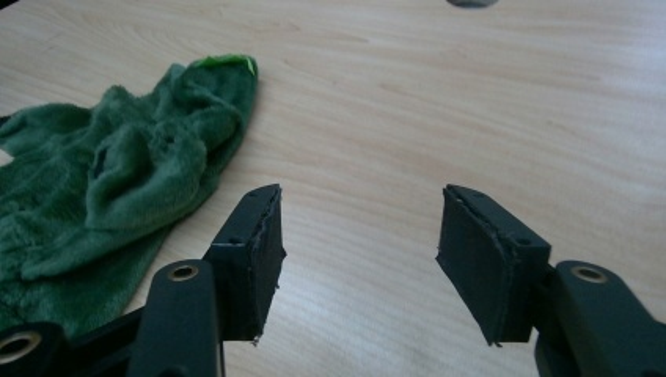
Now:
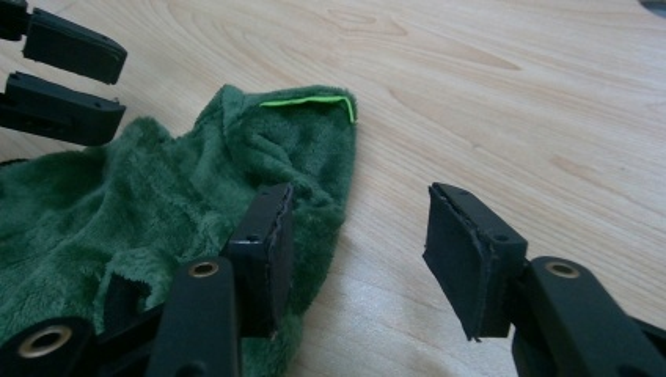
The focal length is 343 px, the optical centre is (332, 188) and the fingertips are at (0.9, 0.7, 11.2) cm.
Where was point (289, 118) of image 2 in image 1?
[211, 70]
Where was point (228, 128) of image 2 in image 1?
[173, 82]
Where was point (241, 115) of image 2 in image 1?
[181, 74]
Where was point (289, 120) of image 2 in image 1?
[211, 71]
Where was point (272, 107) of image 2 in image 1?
[201, 65]
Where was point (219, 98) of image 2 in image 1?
[169, 72]
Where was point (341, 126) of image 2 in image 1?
[244, 73]
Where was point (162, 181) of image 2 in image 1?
[131, 116]
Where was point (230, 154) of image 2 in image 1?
[176, 101]
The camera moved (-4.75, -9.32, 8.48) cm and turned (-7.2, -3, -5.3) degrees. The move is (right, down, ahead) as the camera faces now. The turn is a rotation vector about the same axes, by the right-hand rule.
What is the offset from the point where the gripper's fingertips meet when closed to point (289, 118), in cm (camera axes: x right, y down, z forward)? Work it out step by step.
Match in image 1: (211, 70)
Lens distortion: small
Without the rotation = (211, 70) rotated by (7.2, 3, 5.3) degrees = (239, 11)
Shift in y = 11 - 118 = -107 px
Pixels from centre = 11 - 188 = -177 px
Depth = (focal length * move down - pixels from centre * move ahead) / shift = (343 * (-9.32) - (-177) * 8.48) / (-107) = (-3196.76 - (-1500.96)) / (-107) = -1695.8 / (-107) = 15.8 cm
Right of the camera = (x - centre x) * depth / focal length = (289 - 332) * 15.8 / 343 = -2.0 cm
Down from the camera = (y - centre y) * depth / focal length = (118 - 188) * 15.8 / 343 = -3.2 cm
From the fingertips = (right, down, depth) - fingertips = (-2.0, -3.2, 15.8) - (0.9, 0.7, 11.2) = (-2.9, -3.9, 4.6) cm
Would the fingertips close on that exact spot? no
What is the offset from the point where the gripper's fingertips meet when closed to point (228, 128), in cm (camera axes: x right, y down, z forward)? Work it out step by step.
Match in image 1: (173, 82)
Lens distortion: small
Without the rotation = (173, 82) rotated by (7.2, 3, 5.3) degrees = (200, 22)
Shift in y = 22 - 128 = -106 px
Pixels from centre = 22 - 188 = -166 px
Depth = (focal length * move down - pixels from centre * move ahead) / shift = (343 * (-9.32) - (-166) * 8.48) / (-106) = (-3196.76 - (-1407.68)) / (-106) = -1789.08 / (-106) = 16.9 cm
Right of the camera = (x - centre x) * depth / focal length = (228 - 332) * 16.9 / 343 = -5.1 cm
Down from the camera = (y - centre y) * depth / focal length = (128 - 188) * 16.9 / 343 = -3.0 cm
From the fingertips = (right, down, depth) - fingertips = (-5.1, -3.0, 16.9) - (0.9, 0.7, 11.2) = (-6.0, -3.7, 5.7) cm
Would the fingertips close on that exact spot? no
